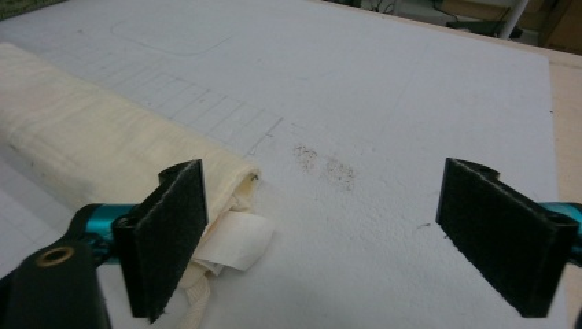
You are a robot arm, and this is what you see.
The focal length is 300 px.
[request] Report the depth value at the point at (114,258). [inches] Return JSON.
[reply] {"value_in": 2.7}
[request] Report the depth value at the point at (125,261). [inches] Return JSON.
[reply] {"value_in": 2.5}
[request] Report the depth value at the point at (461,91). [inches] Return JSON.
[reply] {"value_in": 11.0}
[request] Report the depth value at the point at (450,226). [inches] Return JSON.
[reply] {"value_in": 3.7}
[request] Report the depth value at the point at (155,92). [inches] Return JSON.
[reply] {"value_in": 10.5}
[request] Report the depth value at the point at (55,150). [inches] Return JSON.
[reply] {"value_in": 7.2}
